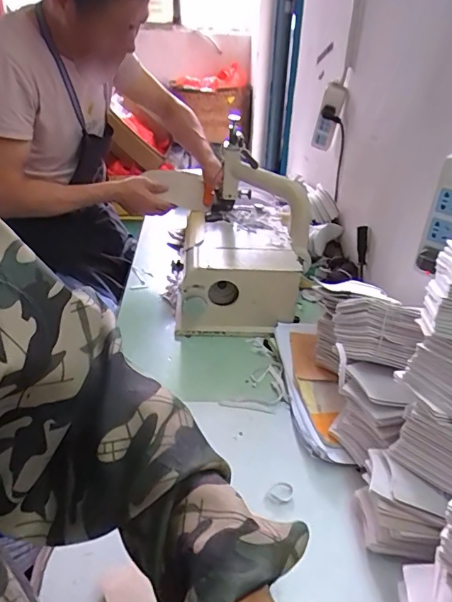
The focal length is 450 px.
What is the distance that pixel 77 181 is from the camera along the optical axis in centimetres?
99.2

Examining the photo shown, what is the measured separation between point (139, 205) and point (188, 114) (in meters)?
0.277

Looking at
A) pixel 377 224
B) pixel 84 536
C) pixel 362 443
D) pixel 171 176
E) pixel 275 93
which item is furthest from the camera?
pixel 275 93

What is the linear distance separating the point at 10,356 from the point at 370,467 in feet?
1.476

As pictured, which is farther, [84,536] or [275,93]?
[275,93]

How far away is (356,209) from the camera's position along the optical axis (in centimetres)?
123.2

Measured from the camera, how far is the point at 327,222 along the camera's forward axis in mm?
1101

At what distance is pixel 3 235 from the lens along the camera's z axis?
0.293 metres

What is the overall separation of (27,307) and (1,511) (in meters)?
0.169

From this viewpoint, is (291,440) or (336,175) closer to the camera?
(291,440)

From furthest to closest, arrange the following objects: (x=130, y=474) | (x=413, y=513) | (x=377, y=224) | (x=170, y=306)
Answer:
(x=377, y=224) > (x=170, y=306) > (x=413, y=513) > (x=130, y=474)

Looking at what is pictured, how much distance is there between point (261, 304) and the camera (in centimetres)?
84.9

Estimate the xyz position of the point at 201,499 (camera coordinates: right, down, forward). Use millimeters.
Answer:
(-15, 123, 276)

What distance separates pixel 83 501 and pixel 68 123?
0.819m

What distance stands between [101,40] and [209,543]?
0.881m

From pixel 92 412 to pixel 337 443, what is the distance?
0.434m

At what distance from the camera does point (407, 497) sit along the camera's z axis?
0.490 meters

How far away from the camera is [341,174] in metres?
1.210

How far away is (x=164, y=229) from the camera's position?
4.693 feet

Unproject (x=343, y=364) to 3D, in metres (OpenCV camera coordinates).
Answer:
(0.165, 0.089, 0.629)

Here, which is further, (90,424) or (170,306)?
(170,306)

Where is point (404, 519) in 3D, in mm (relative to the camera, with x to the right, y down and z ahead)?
(197, 242, 494)

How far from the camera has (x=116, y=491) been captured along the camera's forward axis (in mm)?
305
